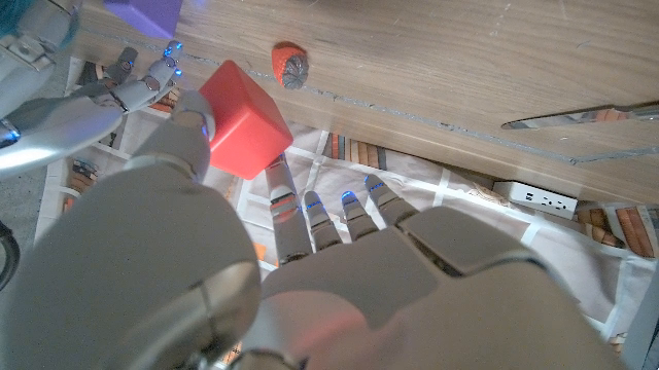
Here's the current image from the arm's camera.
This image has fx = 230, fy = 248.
Let me check the distance from the surface at column 494, row 106 to the surface at column 187, row 46. In mm, please. Leave out the unit.
Answer:
427
From where this photo was taken, how far away is the surface at column 397, row 156 (mm)? Leave out the unit.
Answer:
578
depth of the surface at column 108, row 111
In mm, please. Leave out the unit.
Answer:
224
Please tell me the depth of the surface at column 477, row 208 as seen from the camera. In mm, please. Leave out the unit.
Answer:
534
From this vantage point, how far off is the surface at column 573, row 86 (mm)? Leave out the unit.
Answer:
187
